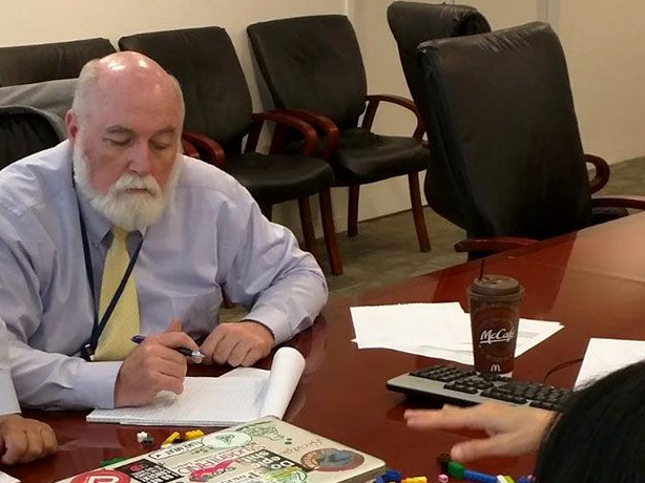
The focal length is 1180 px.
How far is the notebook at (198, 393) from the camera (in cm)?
187.5
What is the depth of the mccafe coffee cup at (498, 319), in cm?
189.6
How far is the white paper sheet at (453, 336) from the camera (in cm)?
218.6
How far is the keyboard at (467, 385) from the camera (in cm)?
182.9
